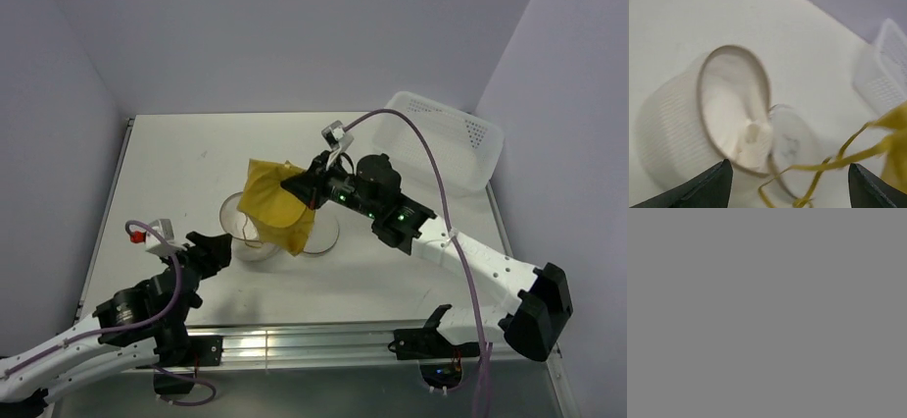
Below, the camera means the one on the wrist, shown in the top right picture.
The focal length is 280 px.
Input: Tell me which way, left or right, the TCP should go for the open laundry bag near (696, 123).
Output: left
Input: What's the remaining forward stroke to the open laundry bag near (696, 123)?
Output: 71 millimetres
